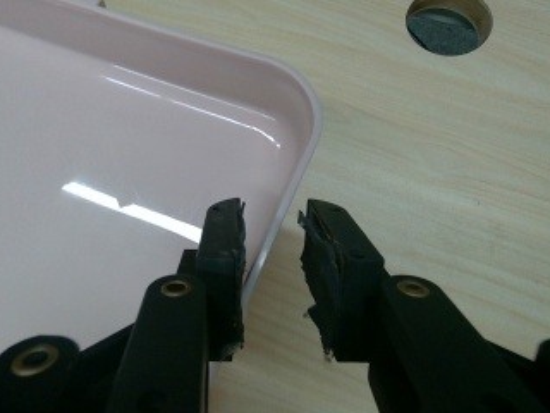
Q: Is pixel x=317, y=370 out past 100 mm from the camera? (Y/N)
A: Y
Q: How far is pixel x=23, y=193 from me, looking through this camera in mm? Roughly is fine.
A: 228
Q: Which one is less deep in the scene, pixel x=366, y=184 or pixel x=356, y=312?
A: pixel x=356, y=312
Q: How far away from the viewer does pixel x=435, y=253 sit in mm? Roughly is fine.
A: 205
Q: How far back from the lens is pixel x=444, y=172 in mm? Roughly is fine.
A: 216
Q: I want to know how far pixel x=499, y=90 is from the camera. In mm, please. Roughly is fine.
A: 227
